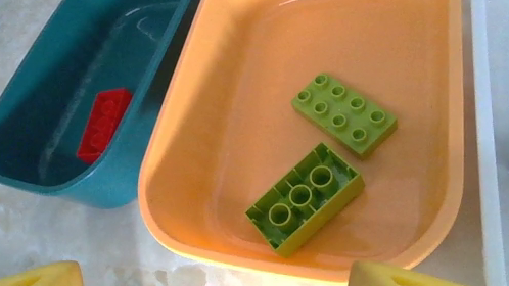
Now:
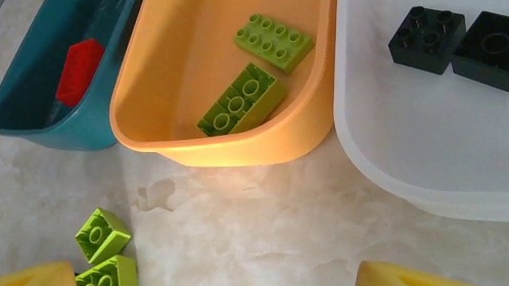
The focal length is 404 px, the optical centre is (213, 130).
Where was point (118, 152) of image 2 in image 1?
[131, 214]
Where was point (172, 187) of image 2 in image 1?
[202, 278]
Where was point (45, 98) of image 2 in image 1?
[44, 128]
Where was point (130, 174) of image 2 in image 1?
[146, 248]
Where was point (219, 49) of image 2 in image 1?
[268, 107]
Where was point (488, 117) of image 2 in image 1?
out of view
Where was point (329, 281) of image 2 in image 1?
out of view
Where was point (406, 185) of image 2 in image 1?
out of view
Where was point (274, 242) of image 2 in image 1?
out of view
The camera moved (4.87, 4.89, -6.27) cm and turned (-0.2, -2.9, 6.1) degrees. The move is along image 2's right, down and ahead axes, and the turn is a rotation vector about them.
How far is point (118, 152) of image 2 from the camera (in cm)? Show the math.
Same point in image 1: (131, 214)
Lens distortion: small
Corrected for the turn = (131, 214) rotated by (0.2, 2.9, -6.1) degrees = (161, 219)
Disparity in y = 219 - 152 = 67 px
Pixels from centre = 219 - 130 = 89 px
Depth = (focal length × move down - pixels from centre × move ahead) / disparity = (404 × 4.89 - 89 × (-6.27)) / 67 = (1975.56 - (-558.03)) / 67 = 2533.59 / 67 = 37.8 cm
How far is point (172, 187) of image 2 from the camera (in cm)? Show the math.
Same point in image 1: (202, 278)
Lens distortion: small
Corrected for the turn = (202, 278) rotated by (0.2, 2.9, -6.1) degrees = (238, 276)
Disparity in y = 276 - 187 = 89 px
Pixels from centre = 276 - 130 = 146 px
Depth = (focal length × move down - pixels from centre × move ahead) / disparity = (404 × 4.89 - 146 × (-6.27)) / 89 = (1975.56 - (-915.42)) / 89 = 2890.98 / 89 = 32.5 cm
